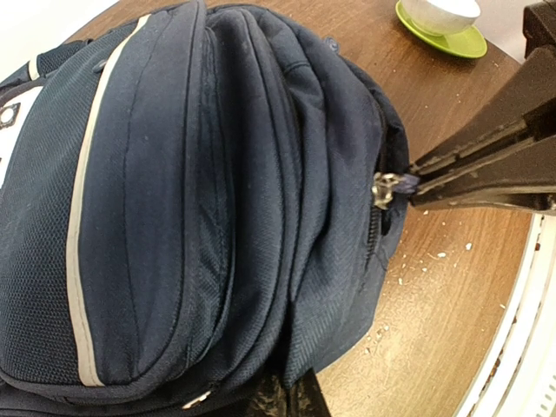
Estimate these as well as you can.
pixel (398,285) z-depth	220 millimeters.
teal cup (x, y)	Not in frame.
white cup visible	1.
